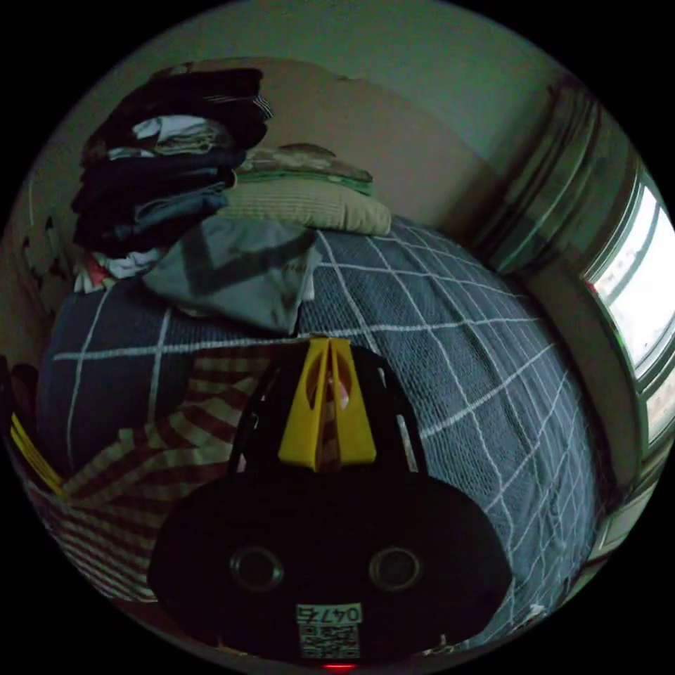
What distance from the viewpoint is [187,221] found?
0.361m

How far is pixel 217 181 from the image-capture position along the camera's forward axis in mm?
363

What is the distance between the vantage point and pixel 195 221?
373mm
